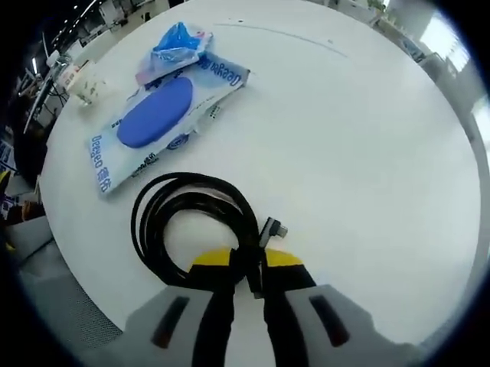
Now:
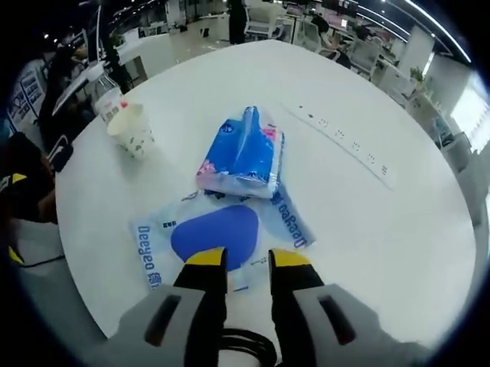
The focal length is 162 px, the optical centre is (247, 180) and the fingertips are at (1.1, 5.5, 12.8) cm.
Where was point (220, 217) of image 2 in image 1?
[158, 95]
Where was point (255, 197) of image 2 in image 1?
[185, 67]
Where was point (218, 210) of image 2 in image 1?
[156, 91]
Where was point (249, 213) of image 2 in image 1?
[183, 80]
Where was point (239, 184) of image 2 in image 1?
[167, 60]
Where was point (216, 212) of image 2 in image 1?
[154, 93]
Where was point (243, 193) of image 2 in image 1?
[173, 68]
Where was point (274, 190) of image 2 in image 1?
[200, 53]
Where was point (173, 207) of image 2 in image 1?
[120, 109]
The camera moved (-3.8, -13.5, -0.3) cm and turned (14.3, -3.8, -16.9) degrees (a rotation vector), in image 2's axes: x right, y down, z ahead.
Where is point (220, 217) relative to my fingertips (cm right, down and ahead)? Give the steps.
In image 1: (158, 95)
Lens distortion: too large to triangulate
Depth ≈ 18.9 cm
Right of the camera ≈ -3.2 cm
Down from the camera ≈ 4.5 cm
Offset = (right, down, depth) - fingertips = (-3.2, 4.5, 18.9) - (1.1, 5.5, 12.8) = (-4.3, -1.0, 6.1) cm
If I closed now, would that point be between the fingertips? no
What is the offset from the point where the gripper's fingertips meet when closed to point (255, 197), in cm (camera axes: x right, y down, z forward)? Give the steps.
In image 1: (185, 67)
Lens distortion: too large to triangulate
Depth ≈ 20.4 cm
Right of the camera = (x - centre x) · depth / focal length = (255 - 247) · 20.4 / 162 = 1.0 cm
Down from the camera = (y - centre y) · depth / focal length = (197 - 180) · 20.4 / 162 = 2.1 cm
Offset = (right, down, depth) - fingertips = (1.0, 2.1, 20.4) - (1.1, 5.5, 12.8) = (-0.1, -3.4, 7.6) cm
If I closed now, would that point be between the fingertips? no
